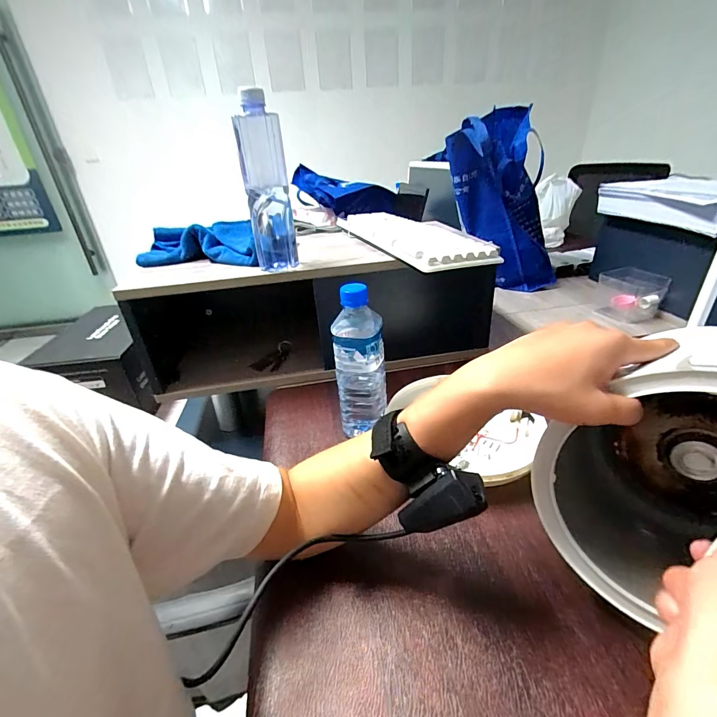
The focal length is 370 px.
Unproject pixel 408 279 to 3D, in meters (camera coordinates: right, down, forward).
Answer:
(0.082, -0.128, 0.603)

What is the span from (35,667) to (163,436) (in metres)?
0.14

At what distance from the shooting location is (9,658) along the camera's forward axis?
161mm

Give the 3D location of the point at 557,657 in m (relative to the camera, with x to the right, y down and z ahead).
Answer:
(0.156, 0.235, 0.292)

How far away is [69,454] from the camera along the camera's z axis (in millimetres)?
226

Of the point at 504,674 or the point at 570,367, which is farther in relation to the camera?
the point at 504,674

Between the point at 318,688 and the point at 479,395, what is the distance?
25.8 centimetres

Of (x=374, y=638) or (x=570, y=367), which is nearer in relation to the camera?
(x=570, y=367)

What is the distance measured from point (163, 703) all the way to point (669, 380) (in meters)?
0.39

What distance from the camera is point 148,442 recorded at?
0.909 ft

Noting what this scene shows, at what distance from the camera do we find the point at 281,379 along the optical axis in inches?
26.07

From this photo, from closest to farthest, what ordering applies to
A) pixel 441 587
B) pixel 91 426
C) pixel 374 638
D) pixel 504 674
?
pixel 91 426 → pixel 504 674 → pixel 374 638 → pixel 441 587

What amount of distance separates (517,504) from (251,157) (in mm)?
577

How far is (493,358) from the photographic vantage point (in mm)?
279

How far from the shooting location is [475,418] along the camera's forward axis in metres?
0.27

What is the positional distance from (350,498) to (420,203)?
51.38 inches

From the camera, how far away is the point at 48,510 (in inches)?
8.03

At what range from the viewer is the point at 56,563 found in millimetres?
194

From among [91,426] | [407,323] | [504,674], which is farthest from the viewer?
[407,323]

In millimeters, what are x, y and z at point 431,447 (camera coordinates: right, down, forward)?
(56, 69, 288)

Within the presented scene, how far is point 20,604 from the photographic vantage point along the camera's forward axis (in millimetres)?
173

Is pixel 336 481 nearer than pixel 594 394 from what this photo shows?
No

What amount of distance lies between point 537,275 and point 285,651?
3.458 feet
